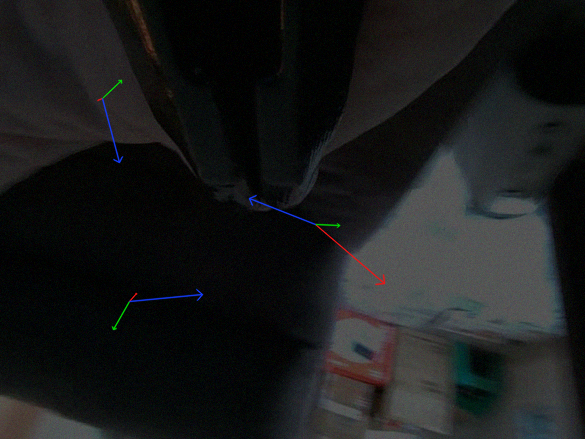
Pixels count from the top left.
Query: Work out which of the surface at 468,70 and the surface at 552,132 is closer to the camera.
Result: Looks like the surface at 468,70.
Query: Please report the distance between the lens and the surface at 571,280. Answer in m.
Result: It's 0.832 m away.
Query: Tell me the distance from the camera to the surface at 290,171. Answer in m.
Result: It's about 0.070 m away.
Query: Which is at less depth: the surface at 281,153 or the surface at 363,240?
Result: The surface at 281,153 is nearer the lens.
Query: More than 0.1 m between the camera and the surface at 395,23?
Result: no
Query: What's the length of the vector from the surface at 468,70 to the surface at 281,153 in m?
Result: Around 0.339 m.
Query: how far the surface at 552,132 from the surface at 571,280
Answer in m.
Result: I get 0.340 m.
